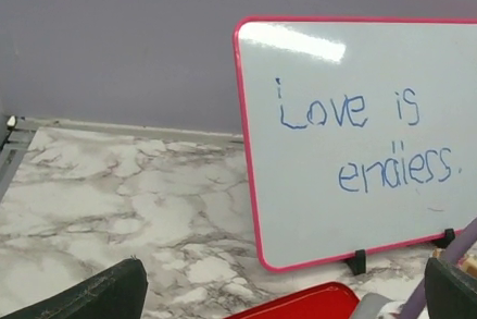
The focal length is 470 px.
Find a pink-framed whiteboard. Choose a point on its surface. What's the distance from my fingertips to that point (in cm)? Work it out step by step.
Where the fingertips would meet: pixel (283, 269), depth ~ 14.9 cm
Pink-framed whiteboard: pixel (377, 106), depth ~ 60.9 cm
Forward = object depth - fingertip depth = 60.9 - 14.9 = 46.0 cm
Right of the fingertips ~ 9.9 cm
Down from the fingertips ~ -15.2 cm
Distance = sqrt(forward**2 + right**2 + down**2) = sqrt(46.0**2 + 9.9**2 + (-15.2)**2) = 49.4 cm
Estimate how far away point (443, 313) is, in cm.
13.0
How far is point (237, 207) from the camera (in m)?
0.662
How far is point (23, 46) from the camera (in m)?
0.647
